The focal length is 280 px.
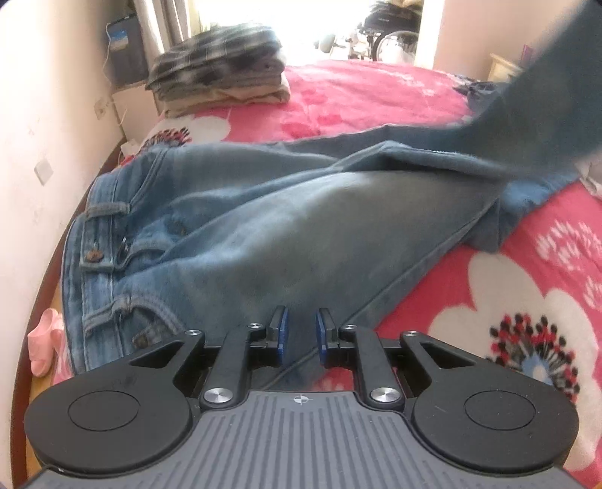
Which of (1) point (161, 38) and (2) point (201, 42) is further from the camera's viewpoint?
(1) point (161, 38)

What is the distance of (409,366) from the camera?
0.274 ft

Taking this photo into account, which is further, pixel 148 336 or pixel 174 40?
pixel 174 40

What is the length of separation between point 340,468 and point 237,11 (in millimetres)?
2350

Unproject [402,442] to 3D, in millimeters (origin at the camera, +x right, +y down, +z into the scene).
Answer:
(21, 41, 47)

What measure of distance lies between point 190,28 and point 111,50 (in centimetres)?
51.6

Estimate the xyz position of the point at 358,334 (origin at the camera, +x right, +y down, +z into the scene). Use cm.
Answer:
(2.0, 3.1, 9.7)

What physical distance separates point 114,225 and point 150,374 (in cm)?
23.0

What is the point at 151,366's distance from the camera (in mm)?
77

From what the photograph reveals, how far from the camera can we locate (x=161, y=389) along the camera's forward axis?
60 mm

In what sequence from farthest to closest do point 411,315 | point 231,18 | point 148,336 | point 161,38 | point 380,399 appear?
point 231,18
point 161,38
point 411,315
point 148,336
point 380,399

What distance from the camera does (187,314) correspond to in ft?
0.550

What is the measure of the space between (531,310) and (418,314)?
0.432ft

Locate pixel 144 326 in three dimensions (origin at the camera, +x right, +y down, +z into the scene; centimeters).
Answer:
(-10.8, 5.3, 16.7)

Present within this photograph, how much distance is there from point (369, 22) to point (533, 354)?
7.515 ft

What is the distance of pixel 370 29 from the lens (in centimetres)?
162.1

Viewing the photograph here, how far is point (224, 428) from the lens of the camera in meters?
0.051

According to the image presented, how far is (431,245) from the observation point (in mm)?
202

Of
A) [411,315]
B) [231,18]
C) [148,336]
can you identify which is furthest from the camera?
[231,18]

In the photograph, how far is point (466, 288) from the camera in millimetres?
224

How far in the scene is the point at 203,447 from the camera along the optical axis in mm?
45

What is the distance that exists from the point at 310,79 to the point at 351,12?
191.6 centimetres
